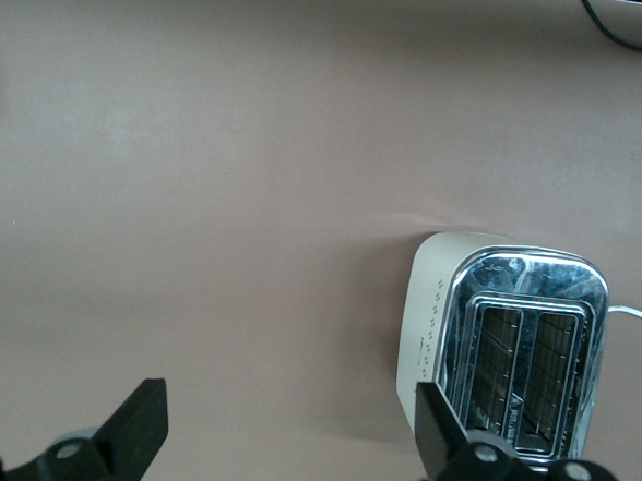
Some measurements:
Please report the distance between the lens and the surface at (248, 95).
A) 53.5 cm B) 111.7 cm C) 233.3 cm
A
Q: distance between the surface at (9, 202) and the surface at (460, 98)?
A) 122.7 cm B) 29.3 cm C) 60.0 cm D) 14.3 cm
C
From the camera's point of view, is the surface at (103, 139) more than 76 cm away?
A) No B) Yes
A
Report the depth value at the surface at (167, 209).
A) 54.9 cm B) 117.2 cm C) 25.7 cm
A
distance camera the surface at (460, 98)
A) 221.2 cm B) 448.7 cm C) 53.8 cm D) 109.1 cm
C
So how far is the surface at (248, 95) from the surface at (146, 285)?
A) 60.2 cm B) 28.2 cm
B
